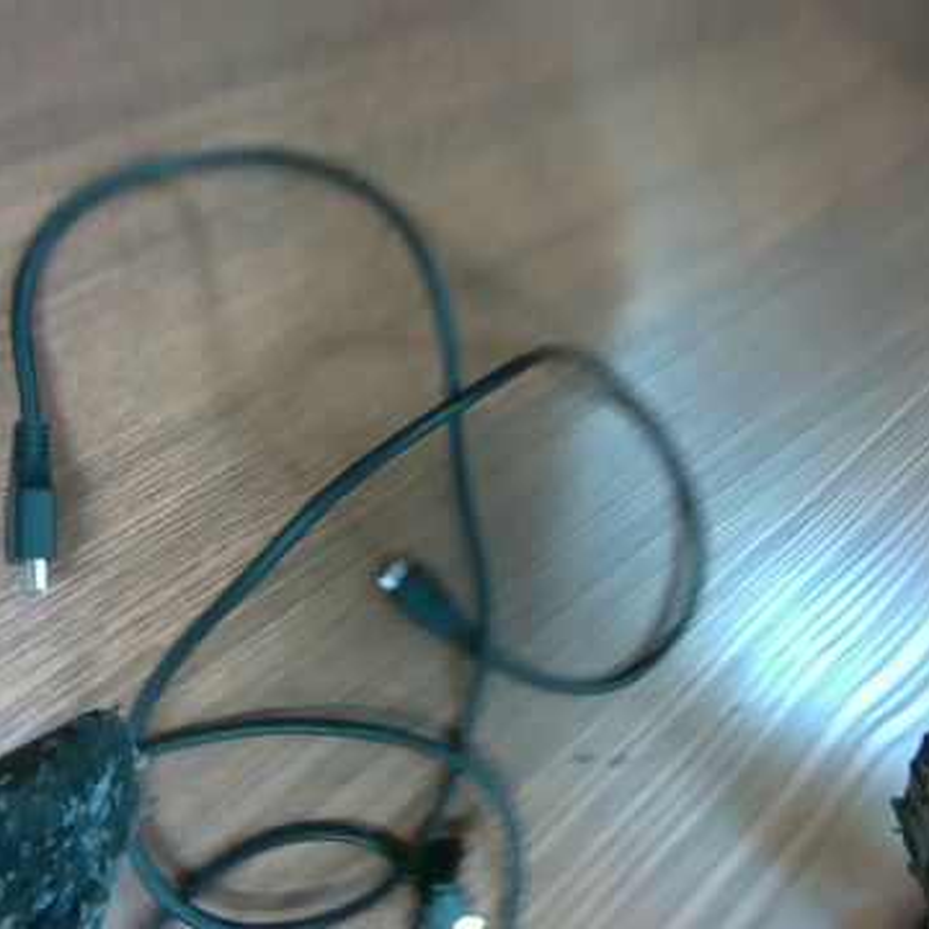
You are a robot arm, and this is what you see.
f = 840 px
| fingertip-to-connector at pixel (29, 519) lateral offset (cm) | 14.5 left |
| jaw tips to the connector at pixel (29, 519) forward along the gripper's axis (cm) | 13.8 |
